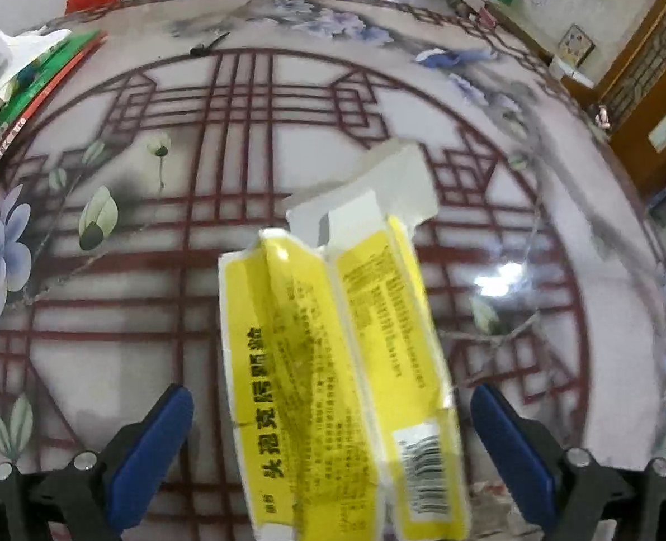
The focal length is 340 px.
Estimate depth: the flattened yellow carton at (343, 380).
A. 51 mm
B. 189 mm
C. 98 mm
C
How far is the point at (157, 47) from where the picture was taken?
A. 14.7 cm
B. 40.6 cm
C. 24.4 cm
C
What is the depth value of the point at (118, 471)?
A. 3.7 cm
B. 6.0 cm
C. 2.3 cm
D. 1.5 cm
B
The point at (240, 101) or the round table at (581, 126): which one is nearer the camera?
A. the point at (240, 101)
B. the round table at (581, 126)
A
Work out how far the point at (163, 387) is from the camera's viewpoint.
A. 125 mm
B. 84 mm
A
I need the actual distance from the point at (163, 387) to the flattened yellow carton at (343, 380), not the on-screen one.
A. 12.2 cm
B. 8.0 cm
B
